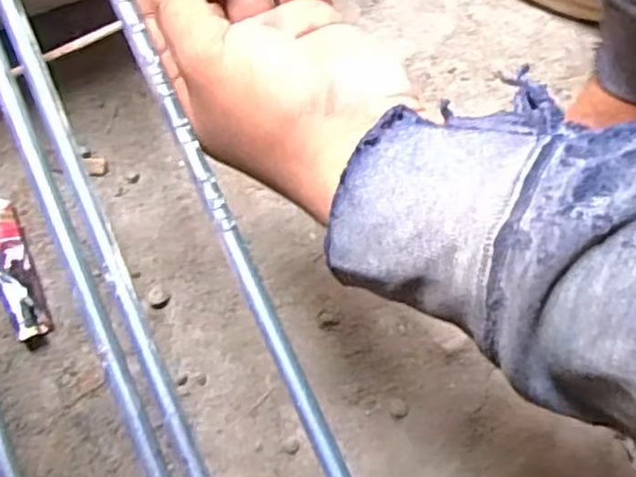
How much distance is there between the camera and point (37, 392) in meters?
0.420

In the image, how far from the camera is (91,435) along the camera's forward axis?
42.0 cm

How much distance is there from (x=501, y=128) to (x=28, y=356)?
327 millimetres

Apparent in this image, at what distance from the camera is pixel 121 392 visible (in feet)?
0.773

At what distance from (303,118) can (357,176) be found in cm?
2.6

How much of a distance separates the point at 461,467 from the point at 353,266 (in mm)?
238

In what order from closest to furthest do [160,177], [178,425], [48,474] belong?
[178,425] → [48,474] → [160,177]

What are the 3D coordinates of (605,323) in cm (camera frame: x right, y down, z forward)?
(7.6, 2.2, 19.1)

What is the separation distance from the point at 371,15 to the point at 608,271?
13.91 inches

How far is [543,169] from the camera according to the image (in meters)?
0.206

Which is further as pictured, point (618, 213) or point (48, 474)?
point (48, 474)

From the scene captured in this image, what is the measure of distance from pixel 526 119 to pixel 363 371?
0.254m

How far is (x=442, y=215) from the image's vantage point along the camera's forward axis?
212 millimetres

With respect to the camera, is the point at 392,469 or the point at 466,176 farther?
the point at 392,469

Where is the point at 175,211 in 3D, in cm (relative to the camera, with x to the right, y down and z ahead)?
(-9.3, -1.8, 46.1)

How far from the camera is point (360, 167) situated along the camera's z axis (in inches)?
8.80

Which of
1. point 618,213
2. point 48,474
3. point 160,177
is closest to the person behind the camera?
point 618,213

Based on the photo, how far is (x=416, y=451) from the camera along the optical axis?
42.8cm

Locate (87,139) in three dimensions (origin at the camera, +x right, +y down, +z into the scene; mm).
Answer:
(-154, -66, 471)

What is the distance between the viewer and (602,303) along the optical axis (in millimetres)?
191

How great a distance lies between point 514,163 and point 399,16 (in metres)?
0.316

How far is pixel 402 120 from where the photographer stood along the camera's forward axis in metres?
0.233

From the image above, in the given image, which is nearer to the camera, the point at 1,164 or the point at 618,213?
the point at 618,213
